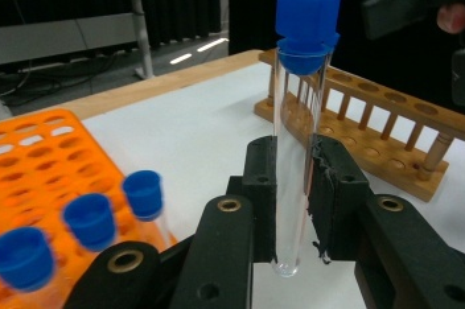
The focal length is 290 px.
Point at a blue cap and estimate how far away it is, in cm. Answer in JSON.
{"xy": [19, 256], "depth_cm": 9.2}
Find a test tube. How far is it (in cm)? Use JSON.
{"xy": [142, 182], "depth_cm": 12.7}
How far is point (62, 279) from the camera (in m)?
0.11
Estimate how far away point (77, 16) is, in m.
1.71
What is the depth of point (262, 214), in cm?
8.1
